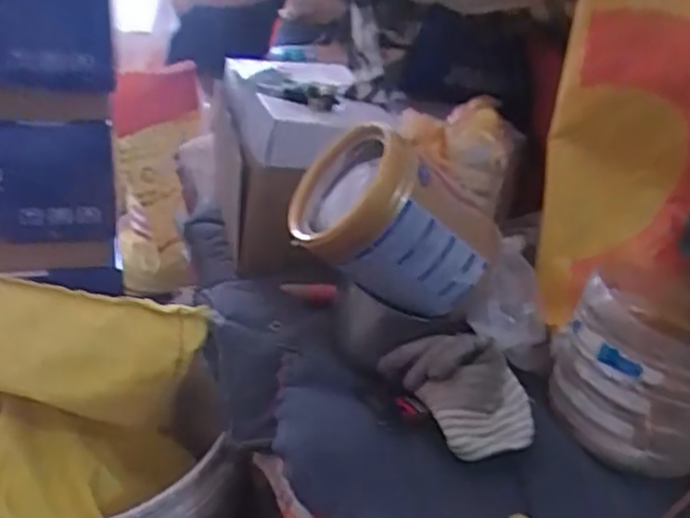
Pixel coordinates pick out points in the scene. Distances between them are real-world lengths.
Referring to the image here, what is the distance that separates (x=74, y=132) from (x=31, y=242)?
0.562 feet

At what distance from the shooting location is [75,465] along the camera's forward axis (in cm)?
81.1

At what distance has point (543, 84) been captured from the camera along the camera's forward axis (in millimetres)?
902

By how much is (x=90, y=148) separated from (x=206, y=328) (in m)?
0.342

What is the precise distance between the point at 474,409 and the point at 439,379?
4.2 cm

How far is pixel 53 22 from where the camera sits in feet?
2.808

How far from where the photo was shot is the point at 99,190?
0.969 meters

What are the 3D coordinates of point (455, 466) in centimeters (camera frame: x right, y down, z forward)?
(9.2, 17.1, 59.5)

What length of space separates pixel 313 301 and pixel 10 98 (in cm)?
48.4

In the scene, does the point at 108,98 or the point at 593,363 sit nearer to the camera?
the point at 593,363

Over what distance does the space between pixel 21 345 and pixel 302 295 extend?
0.285 meters

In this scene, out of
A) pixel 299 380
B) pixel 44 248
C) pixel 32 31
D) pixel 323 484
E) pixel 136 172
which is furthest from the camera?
pixel 136 172

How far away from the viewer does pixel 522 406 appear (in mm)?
627

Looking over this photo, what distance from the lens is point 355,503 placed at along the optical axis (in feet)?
1.907

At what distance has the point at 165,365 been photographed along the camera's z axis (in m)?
0.723

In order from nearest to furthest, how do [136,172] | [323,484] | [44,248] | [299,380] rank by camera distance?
[323,484], [299,380], [44,248], [136,172]

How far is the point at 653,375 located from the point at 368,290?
10.22 inches

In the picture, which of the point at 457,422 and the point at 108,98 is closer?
the point at 457,422

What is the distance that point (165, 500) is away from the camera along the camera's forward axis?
2.265 ft

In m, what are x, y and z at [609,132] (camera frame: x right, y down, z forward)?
(0.293, -0.140, 0.789)

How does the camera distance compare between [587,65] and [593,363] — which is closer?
[593,363]

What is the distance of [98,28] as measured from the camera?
854 millimetres

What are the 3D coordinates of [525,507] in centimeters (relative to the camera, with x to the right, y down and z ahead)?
(14.9, 20.5, 59.4)
